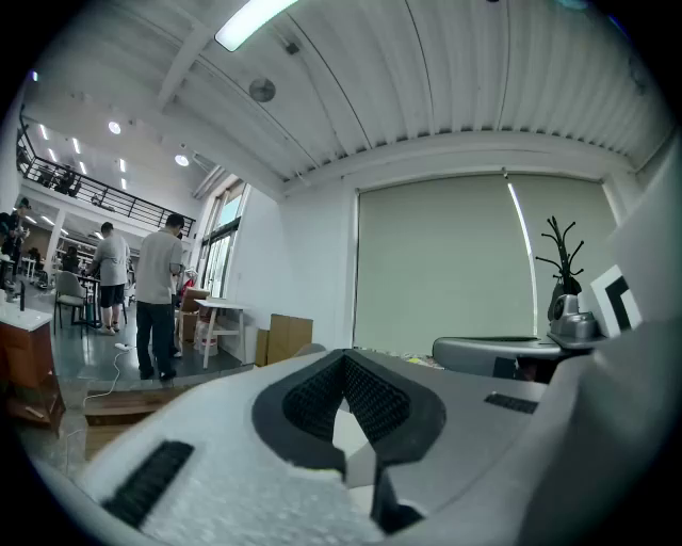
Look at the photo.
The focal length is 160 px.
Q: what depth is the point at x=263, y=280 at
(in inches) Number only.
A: 80.9
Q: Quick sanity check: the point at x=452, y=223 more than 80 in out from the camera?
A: No.
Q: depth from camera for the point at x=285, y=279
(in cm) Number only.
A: 186.7
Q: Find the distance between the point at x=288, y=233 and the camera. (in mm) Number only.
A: 2002
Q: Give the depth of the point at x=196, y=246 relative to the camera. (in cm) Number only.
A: 425.7
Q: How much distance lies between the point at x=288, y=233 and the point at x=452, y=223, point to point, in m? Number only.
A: 1.883
